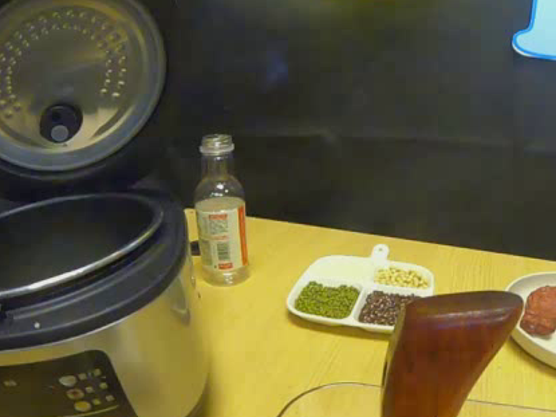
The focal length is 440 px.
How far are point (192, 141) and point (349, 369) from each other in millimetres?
607

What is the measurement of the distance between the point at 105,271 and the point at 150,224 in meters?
0.07

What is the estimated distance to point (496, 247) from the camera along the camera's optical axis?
710 millimetres

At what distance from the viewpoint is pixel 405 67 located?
68.2 cm

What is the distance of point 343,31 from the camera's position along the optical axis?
0.69 meters

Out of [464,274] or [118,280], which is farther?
[464,274]

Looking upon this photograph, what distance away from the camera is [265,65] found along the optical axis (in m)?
0.75

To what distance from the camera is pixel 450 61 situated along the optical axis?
65.4cm

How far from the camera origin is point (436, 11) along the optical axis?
639mm

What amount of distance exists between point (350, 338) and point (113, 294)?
0.28 metres

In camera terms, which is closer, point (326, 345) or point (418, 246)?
point (326, 345)

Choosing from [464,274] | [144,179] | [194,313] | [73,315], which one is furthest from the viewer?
[464,274]

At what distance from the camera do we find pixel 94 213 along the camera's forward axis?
1.243 ft

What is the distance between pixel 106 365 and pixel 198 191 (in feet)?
1.10

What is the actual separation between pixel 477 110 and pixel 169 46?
535 mm

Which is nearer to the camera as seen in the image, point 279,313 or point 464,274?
point 279,313

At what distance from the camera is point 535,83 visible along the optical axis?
2.010 ft

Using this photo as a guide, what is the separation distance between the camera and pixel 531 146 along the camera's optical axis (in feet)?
2.11

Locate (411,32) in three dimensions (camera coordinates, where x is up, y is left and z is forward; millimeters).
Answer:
(348, -202, 662)

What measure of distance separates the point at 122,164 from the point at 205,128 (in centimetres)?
44.6

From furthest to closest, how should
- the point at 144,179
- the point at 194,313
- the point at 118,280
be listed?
the point at 144,179
the point at 194,313
the point at 118,280

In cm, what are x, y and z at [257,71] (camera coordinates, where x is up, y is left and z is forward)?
(28.2, 5.1, 76.1)

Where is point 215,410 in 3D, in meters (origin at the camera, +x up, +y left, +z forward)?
(-0.192, 0.067, 0.337)
